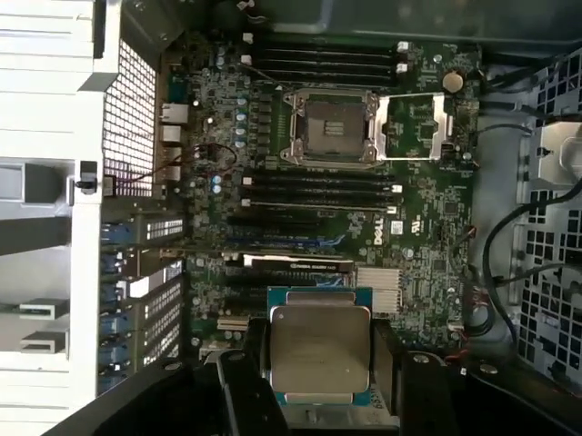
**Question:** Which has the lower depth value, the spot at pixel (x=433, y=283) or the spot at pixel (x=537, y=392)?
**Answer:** the spot at pixel (x=537, y=392)

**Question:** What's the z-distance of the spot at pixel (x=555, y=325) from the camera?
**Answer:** roughly 0.322 m

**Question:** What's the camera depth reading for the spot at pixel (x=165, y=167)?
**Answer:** roughly 0.337 m

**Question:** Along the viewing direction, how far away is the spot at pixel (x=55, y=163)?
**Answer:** roughly 0.375 m

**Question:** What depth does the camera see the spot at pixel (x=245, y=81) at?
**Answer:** roughly 0.347 m

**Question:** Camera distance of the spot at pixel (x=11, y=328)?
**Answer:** roughly 0.383 m

